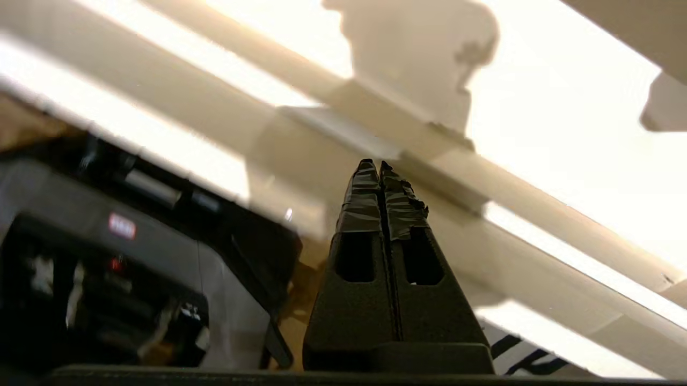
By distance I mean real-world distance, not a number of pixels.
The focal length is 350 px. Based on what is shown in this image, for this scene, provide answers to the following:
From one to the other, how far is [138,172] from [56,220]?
108mm

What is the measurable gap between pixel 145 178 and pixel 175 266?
4.83 inches

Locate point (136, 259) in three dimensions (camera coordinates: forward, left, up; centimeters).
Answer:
(44.1, 27.0, -8.3)

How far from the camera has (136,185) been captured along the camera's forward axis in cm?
44.4

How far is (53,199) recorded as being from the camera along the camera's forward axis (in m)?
0.412

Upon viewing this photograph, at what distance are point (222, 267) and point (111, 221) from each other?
145 millimetres

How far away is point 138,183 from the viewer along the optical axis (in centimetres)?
44.7

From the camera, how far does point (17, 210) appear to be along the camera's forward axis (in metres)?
0.419

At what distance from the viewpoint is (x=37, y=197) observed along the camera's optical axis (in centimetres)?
41.1

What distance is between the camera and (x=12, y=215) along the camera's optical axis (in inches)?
16.58

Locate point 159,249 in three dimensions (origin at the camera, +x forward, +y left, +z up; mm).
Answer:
(432, 235, -68)

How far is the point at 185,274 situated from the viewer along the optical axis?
0.445 metres

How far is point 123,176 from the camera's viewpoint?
440 millimetres
